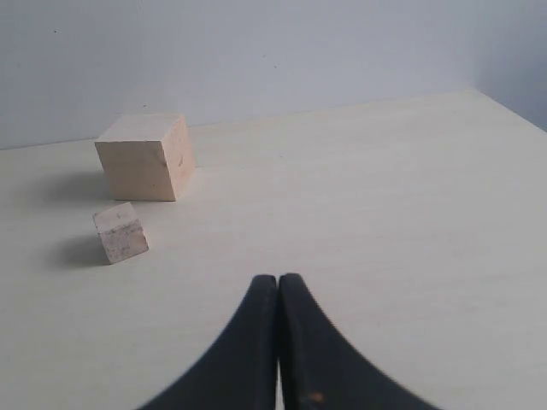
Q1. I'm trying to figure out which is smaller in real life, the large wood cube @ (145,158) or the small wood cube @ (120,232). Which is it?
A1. the small wood cube

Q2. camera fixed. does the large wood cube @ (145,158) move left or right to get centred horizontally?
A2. right

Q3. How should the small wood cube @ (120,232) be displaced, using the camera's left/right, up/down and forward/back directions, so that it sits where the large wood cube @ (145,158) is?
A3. right: 0.003 m, then up: 0.073 m, then forward: 0.066 m

